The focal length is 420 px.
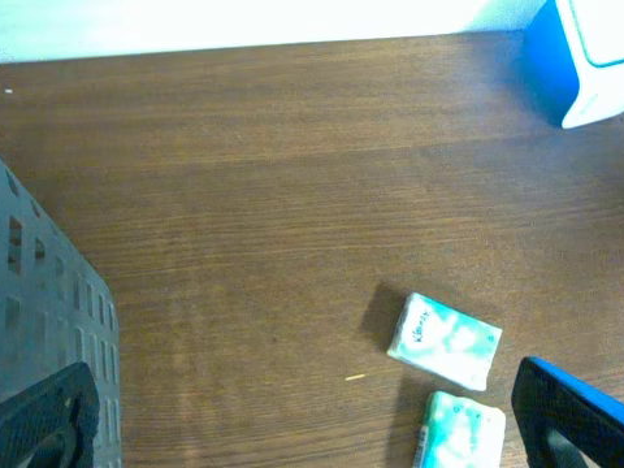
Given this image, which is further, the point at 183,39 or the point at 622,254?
the point at 183,39

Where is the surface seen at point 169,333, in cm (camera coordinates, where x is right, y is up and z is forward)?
(-11.9, -8.3, 35.2)

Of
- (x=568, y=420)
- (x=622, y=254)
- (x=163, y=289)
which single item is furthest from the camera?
(x=622, y=254)

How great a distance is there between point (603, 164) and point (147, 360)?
480 millimetres

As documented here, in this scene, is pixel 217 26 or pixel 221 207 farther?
pixel 217 26

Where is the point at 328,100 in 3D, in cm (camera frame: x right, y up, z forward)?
(1.7, 14.2, 45.0)

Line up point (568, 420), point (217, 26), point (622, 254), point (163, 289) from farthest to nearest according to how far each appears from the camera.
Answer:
1. point (217, 26)
2. point (622, 254)
3. point (163, 289)
4. point (568, 420)

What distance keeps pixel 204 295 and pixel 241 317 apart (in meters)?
0.038

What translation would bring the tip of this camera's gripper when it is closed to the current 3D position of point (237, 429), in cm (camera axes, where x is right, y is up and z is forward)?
(-5.7, -11.8, 23.1)

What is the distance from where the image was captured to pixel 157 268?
0.373 m

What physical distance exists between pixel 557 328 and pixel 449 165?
0.588ft

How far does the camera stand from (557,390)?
0.260 ft

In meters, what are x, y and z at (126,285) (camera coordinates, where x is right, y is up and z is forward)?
(-0.162, -0.045, 0.366)

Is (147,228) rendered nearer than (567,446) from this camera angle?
No

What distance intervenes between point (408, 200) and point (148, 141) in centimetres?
26.5

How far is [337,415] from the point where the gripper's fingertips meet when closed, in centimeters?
26.3

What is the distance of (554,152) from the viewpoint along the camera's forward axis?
0.438 m

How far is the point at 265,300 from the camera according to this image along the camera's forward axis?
0.366 metres

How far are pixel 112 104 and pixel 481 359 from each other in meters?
0.426

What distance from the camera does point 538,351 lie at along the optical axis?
360 mm

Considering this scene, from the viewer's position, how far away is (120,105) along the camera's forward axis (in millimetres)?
437

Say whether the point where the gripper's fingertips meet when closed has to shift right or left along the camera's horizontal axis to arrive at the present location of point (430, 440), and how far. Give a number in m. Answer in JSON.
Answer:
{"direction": "right", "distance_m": 0.089}

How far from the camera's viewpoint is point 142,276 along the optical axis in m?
0.370

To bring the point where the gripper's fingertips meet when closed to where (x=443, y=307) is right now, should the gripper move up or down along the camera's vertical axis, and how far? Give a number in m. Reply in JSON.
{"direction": "down", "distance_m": 0.025}

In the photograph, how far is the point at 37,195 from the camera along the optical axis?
394 mm

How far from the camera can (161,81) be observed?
451 millimetres

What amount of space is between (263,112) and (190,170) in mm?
99
